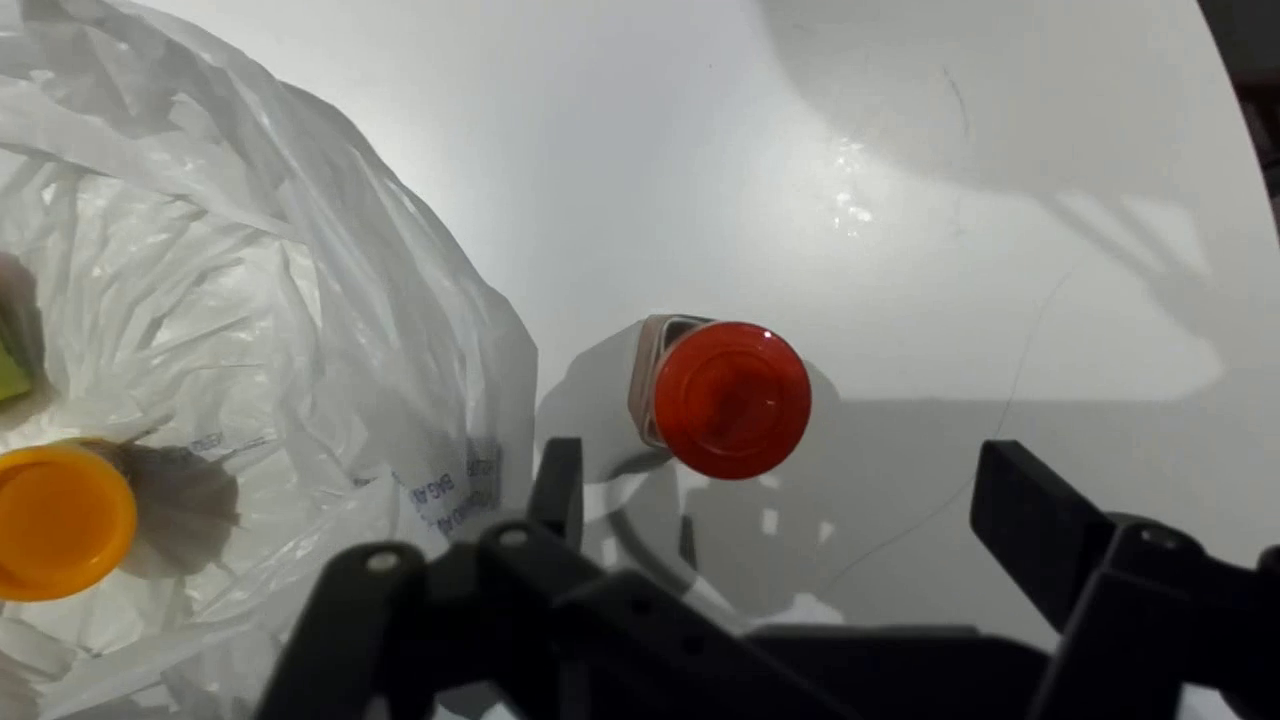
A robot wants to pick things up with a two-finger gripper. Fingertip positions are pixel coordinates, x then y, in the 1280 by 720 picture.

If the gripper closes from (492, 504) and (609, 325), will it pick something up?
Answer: No

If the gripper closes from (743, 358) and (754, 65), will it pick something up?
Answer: No

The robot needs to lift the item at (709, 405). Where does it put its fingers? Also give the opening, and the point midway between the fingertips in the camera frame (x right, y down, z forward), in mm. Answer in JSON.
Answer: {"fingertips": [[654, 474], [777, 301]], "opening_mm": 66, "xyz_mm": [22, 8, 229]}

